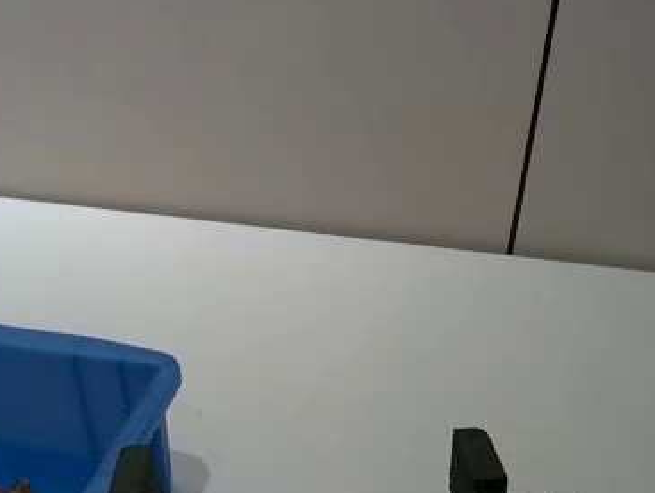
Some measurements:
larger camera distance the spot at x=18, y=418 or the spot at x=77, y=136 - The spot at x=77, y=136.
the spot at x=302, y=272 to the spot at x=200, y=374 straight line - 4.7 in.
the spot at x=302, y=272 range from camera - 19.5 in.
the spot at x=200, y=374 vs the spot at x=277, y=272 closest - The spot at x=200, y=374.
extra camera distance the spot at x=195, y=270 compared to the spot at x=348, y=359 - 2.9 in.
